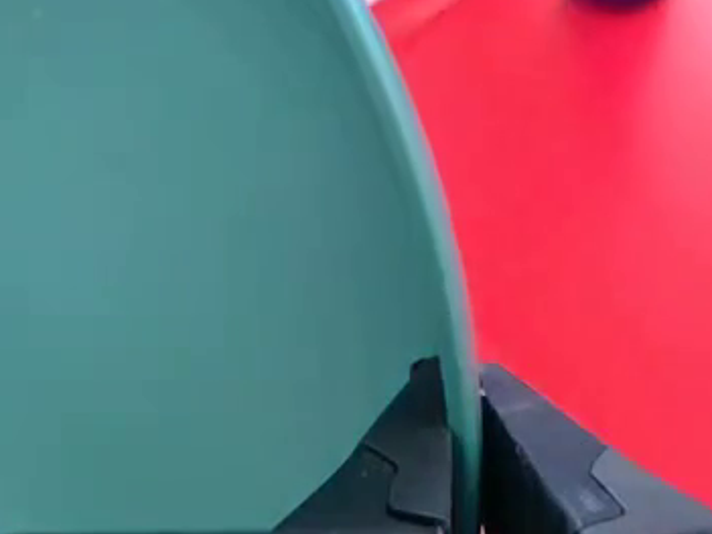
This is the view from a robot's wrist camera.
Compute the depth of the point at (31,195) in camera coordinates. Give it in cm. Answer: 15.1
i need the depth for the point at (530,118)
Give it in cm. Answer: 40.1
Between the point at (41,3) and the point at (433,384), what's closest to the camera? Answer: point at (433,384)
